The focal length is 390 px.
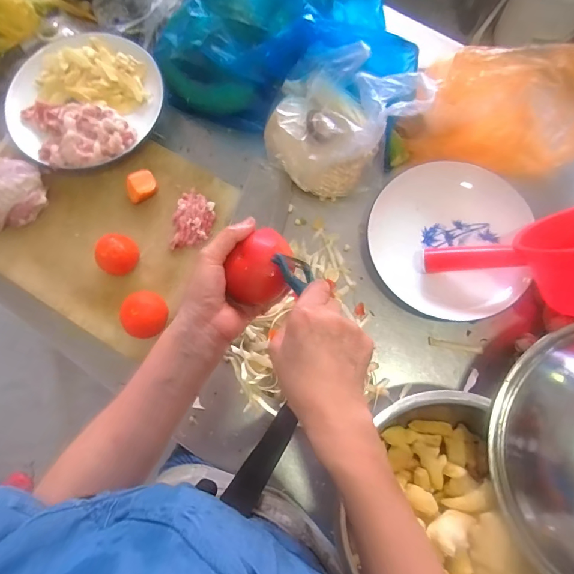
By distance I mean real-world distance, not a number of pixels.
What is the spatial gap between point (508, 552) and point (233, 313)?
0.421 m

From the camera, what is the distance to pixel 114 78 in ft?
1.994

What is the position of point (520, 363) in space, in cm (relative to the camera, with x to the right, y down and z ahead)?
(28.9, 9.5, 48.2)

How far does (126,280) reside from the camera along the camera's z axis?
1.896 feet

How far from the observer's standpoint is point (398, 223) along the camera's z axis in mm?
596

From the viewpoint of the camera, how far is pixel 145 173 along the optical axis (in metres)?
0.597

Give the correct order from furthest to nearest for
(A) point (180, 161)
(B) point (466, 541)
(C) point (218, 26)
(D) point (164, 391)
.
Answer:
(A) point (180, 161), (C) point (218, 26), (B) point (466, 541), (D) point (164, 391)

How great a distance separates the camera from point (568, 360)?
0.532 m

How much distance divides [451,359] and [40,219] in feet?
2.170

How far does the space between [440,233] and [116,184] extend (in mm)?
510

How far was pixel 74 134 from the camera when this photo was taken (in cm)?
57.4

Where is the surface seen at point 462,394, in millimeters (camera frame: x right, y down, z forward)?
(221, 135, 490)

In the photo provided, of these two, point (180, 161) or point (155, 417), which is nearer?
point (155, 417)

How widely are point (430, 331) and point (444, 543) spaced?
26.5 centimetres

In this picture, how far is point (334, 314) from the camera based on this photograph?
0.335m

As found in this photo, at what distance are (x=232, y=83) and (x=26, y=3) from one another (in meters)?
0.371

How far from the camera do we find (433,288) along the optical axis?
22.96 inches

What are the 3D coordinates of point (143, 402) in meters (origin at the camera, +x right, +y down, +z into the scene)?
(-0.130, 0.104, 0.352)

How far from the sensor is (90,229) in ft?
1.993

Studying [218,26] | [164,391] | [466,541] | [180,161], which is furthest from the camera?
[180,161]

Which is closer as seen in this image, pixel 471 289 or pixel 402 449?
pixel 402 449

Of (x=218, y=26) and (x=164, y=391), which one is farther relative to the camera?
(x=218, y=26)

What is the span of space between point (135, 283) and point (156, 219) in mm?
104
